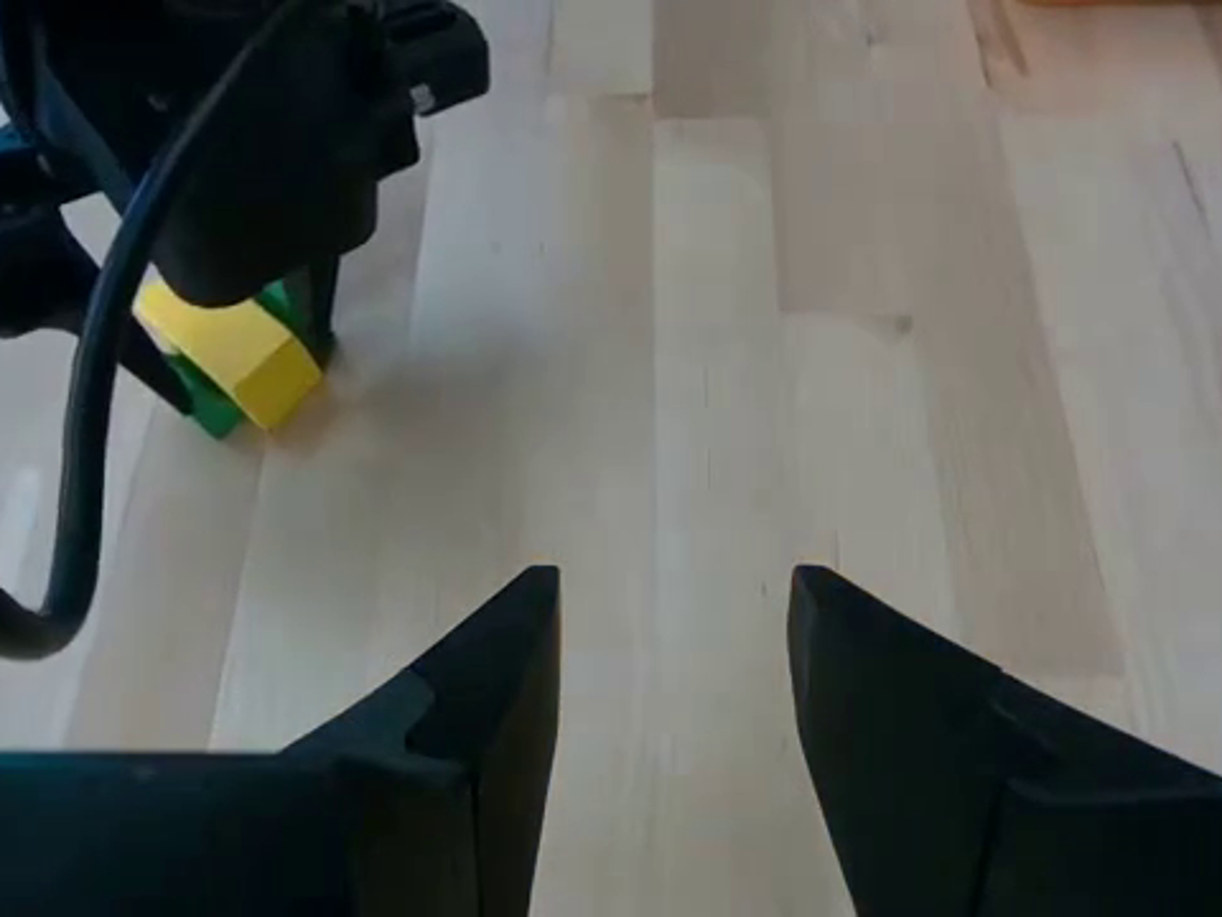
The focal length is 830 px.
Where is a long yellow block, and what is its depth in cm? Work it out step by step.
Position in the image: (238, 342)
Edge pixels: (202, 369), (257, 306)
Span in pixels = √((257 − 202)² + (369 − 306)²) = 84 px
Real span ≈ 2.9 cm
Depth = focal length × real span ÷ span in pixels = 830 × 2.9 ÷ 84 = 28.7 cm
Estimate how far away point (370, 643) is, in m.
0.267
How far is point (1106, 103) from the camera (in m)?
0.338
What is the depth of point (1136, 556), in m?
0.262
